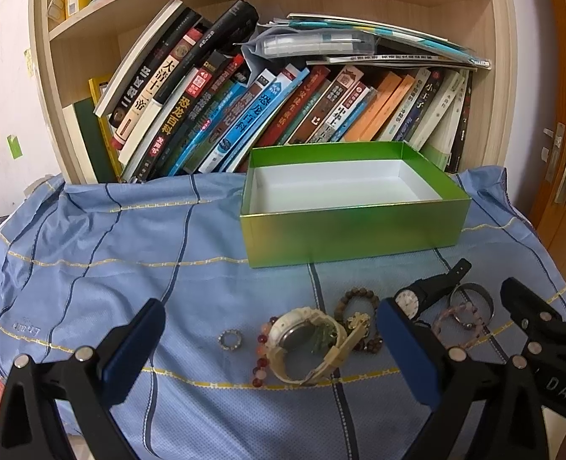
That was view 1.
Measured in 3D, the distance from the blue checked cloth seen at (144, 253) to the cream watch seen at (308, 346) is 26 centimeters.
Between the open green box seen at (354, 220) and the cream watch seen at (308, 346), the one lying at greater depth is the open green box.
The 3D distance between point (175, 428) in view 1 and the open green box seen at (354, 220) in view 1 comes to 26 centimeters.
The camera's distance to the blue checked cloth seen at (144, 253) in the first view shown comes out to 33 centimeters.
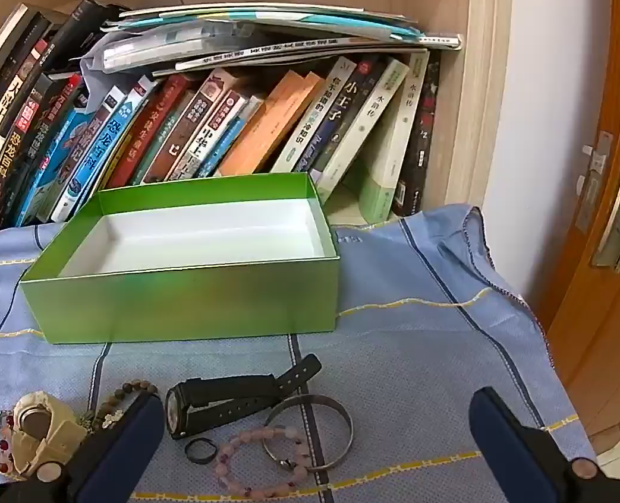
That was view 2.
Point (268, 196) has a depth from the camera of 45 centimeters.
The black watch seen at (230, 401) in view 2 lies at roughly 22 centimeters from the camera.
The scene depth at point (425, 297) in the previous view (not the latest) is 20 centimeters.
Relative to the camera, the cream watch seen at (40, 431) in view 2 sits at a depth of 18 centimeters.
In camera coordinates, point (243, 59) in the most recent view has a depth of 34 centimeters.
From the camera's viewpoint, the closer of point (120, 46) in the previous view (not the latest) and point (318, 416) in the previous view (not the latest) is point (318, 416) in the previous view (not the latest).
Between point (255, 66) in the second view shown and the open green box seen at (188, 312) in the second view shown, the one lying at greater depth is point (255, 66) in the second view shown.
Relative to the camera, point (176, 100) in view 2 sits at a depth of 39 centimeters.
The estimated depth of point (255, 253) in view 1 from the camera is 28 centimeters.
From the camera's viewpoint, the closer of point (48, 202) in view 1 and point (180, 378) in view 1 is point (180, 378) in view 1.
